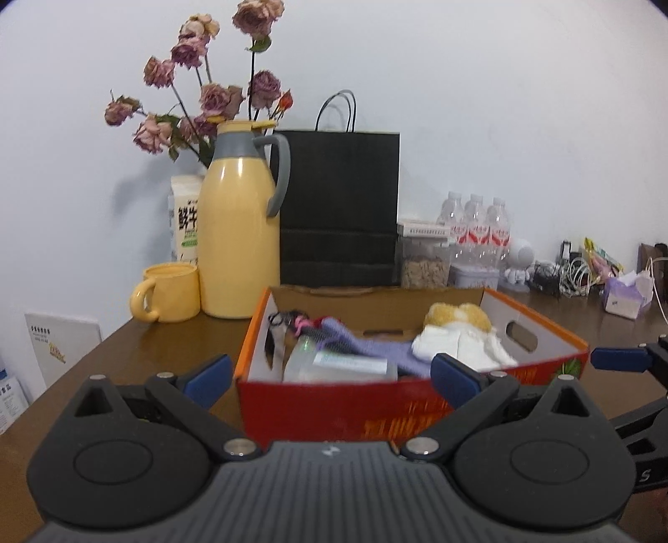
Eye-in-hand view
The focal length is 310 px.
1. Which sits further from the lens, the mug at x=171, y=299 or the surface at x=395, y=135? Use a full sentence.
Measured from the camera, the farther of the surface at x=395, y=135 and the mug at x=171, y=299 is the surface at x=395, y=135.
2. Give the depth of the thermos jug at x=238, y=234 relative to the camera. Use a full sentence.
Seen from the camera, the thermos jug at x=238, y=234 lies at a depth of 446 mm.
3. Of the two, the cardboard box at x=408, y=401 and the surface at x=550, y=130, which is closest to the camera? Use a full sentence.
Comparing the cardboard box at x=408, y=401 and the surface at x=550, y=130, the smaller distance from the camera belongs to the cardboard box at x=408, y=401.
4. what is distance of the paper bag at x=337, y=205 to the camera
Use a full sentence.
The camera is separated from the paper bag at x=337, y=205 by 589 mm.
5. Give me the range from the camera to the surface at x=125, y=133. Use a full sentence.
Seen from the camera, the surface at x=125, y=133 lies at a depth of 617 mm.
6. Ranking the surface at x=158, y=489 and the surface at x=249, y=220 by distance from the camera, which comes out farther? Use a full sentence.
Comparing the surface at x=249, y=220 and the surface at x=158, y=489, the more distant object is the surface at x=249, y=220.
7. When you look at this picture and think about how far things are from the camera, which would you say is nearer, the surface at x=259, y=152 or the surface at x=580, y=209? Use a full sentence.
Of the surface at x=259, y=152 and the surface at x=580, y=209, nearest the camera position is the surface at x=259, y=152.
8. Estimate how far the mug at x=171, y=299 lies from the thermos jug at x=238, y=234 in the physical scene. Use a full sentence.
As the crow flies, the thermos jug at x=238, y=234 to the mug at x=171, y=299 is 145 mm.
